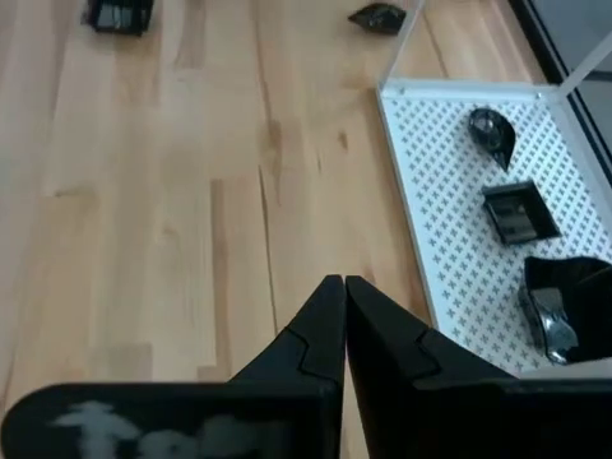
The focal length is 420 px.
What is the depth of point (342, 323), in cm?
7.8
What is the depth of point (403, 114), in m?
0.431
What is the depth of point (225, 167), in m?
0.366
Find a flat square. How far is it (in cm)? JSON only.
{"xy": [514, 212], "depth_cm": 39.2}
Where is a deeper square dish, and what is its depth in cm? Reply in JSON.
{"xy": [571, 306], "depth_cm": 35.0}
